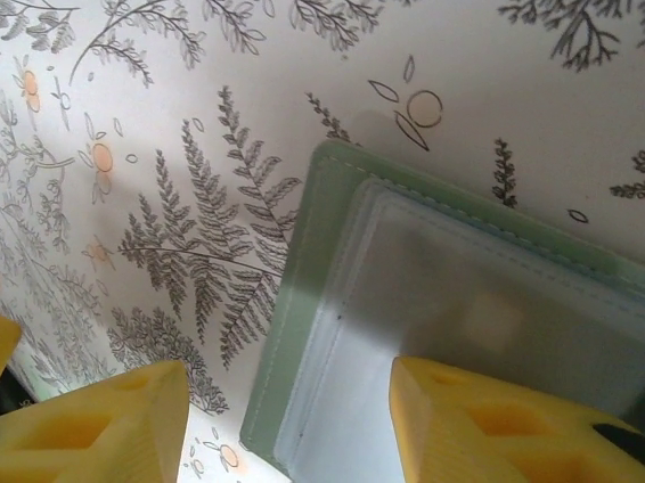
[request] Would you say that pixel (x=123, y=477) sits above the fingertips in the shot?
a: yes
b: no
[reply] b
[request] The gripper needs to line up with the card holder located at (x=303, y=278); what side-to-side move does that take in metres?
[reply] 0.004 metres to the right
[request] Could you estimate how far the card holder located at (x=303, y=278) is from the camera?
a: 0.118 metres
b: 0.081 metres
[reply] a
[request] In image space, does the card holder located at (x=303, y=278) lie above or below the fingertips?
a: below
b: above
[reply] b
